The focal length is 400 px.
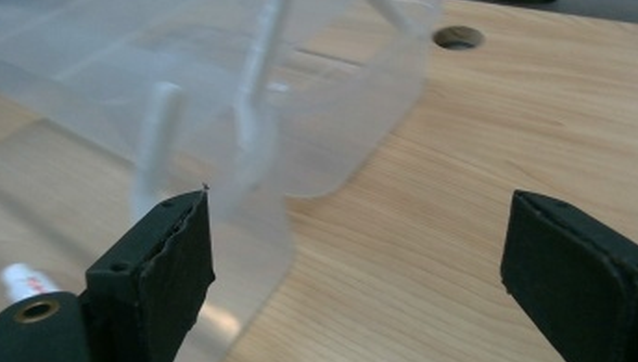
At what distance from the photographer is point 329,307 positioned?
0.219 m

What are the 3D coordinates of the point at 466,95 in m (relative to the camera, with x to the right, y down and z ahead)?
(0.123, -0.071, 0.336)

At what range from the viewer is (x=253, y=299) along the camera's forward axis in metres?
0.227

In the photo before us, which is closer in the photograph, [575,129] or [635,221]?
[635,221]

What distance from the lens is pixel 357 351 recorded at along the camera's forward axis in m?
0.202

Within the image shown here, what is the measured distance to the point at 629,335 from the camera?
0.064 meters

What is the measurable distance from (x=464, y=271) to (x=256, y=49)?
0.530 ft

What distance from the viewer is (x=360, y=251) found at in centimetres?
24.2

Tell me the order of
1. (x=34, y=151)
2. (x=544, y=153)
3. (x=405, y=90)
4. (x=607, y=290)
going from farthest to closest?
1. (x=34, y=151)
2. (x=405, y=90)
3. (x=544, y=153)
4. (x=607, y=290)

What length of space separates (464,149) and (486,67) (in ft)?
0.376

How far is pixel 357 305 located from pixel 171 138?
13.2 cm

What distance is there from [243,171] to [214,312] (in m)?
0.096

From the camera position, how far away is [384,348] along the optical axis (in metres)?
0.201

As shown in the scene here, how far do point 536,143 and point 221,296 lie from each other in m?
0.240

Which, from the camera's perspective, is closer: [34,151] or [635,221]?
[635,221]

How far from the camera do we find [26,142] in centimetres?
35.4

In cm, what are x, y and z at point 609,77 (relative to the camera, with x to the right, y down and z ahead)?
(24.4, -8.7, 33.6)

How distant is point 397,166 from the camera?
0.945 ft

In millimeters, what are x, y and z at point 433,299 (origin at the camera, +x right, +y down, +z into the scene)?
(62, 64, 216)

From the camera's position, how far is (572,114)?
0.307 metres

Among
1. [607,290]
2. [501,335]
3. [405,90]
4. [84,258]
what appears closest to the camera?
[607,290]

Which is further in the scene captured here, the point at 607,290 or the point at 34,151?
the point at 34,151

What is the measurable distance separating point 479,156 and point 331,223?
0.389 ft
